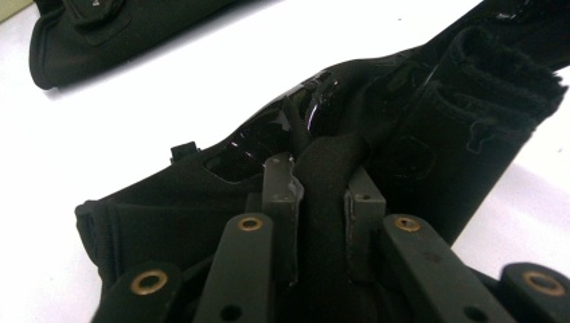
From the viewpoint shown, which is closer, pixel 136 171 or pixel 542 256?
pixel 542 256

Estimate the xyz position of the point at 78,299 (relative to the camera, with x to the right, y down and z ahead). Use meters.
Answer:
(-0.078, 0.053, 0.110)

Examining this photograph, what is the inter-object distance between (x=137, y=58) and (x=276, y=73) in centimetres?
8.1

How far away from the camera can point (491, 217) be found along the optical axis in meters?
0.11

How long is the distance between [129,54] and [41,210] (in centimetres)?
8.9

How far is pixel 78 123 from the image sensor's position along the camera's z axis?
149 millimetres

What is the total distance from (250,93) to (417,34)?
0.295 feet

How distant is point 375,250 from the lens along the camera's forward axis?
69 mm

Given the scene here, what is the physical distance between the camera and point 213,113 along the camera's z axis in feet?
0.46

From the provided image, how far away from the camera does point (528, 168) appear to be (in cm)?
11.2

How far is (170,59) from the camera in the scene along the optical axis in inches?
6.32

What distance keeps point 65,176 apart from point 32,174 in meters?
0.02

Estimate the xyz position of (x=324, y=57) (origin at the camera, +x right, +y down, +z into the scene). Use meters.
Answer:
(0.020, -0.053, 0.149)

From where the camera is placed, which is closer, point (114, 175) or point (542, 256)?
point (542, 256)

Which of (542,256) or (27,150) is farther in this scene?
(27,150)

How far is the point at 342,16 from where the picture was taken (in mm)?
160

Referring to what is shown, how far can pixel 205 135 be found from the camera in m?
0.14
